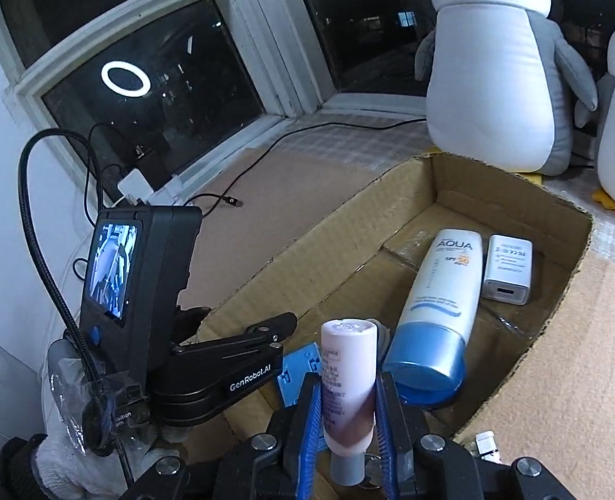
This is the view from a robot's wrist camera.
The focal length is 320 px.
please estimate depth for the pale pink tube @ (348, 388)
Answer in a sentence.
=> I'd say 10.0 centimetres.
closer one? the point at (243, 77) / the point at (183, 267)
Answer in a sentence.
=> I'd say the point at (183, 267).
What's the as-the-crow-flies distance from the point at (243, 77) to the pale pink tube @ (348, 388)? Tell me briefly.
=> Estimated: 65.6 centimetres.
